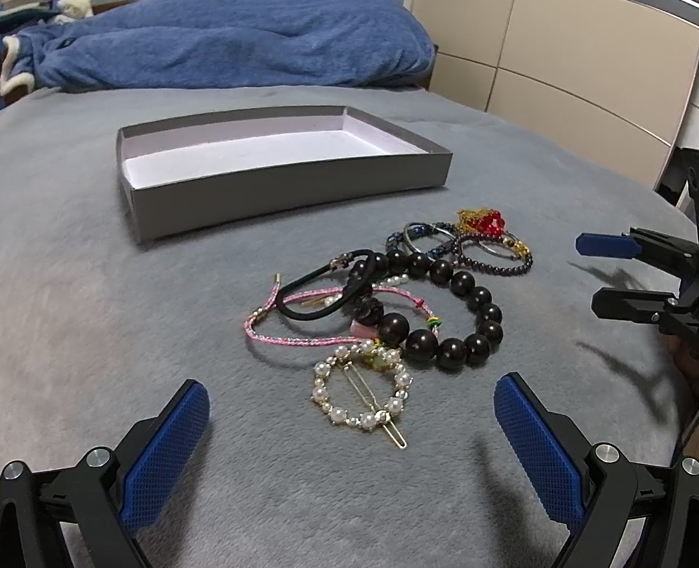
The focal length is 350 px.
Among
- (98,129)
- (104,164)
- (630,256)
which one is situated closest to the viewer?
(630,256)

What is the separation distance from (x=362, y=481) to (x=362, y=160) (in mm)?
222

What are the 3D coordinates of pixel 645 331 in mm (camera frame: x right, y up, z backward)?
(227, -37, -199)

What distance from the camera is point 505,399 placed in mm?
103

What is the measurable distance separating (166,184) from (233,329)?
0.098 metres

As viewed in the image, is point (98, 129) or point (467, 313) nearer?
point (467, 313)

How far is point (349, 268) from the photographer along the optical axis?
0.207 metres

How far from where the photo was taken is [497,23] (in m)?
1.230

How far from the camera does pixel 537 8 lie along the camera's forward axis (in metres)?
1.023

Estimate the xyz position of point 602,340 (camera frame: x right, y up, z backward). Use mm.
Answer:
(163, -37, -185)

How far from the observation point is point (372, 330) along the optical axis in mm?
161

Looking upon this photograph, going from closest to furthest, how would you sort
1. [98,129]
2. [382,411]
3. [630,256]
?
[382,411] < [630,256] < [98,129]

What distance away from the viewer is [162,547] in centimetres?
7.4

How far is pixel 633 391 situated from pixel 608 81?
1.389 meters

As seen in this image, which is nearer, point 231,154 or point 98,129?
point 231,154

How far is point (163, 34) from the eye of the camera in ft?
2.399

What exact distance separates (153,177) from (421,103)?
2.559ft

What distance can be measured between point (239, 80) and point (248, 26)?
0.752 feet

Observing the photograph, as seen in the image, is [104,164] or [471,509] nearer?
[471,509]

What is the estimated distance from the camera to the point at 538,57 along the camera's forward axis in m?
1.128

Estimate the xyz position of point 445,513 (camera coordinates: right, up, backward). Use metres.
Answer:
(0.033, -0.078, -0.099)

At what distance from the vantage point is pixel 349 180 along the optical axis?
264 mm

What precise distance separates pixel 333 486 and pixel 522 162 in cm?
58.7
